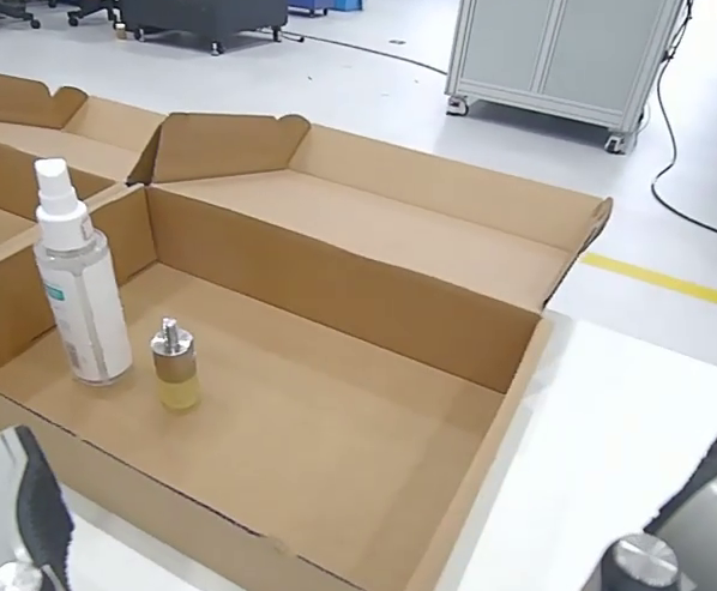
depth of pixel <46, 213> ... 31.3 cm
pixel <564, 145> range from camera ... 261.2 cm
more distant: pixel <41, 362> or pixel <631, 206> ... Pixel <631, 206>
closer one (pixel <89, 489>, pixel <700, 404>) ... Pixel <89, 489>
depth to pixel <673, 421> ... 37.6 cm
